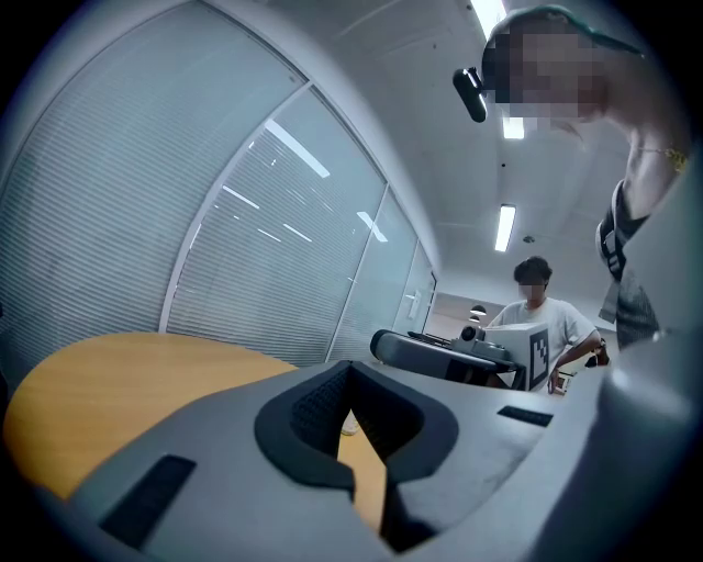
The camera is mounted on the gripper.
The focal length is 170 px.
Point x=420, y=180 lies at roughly 2092 millimeters from the camera.
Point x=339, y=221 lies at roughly 1140 millimeters from the camera.
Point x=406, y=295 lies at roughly 2336 millimeters from the camera.
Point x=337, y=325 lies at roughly 1317 millimeters from the camera.
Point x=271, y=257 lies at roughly 824 millimeters from the camera.
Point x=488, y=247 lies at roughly 3291 millimeters from the camera.
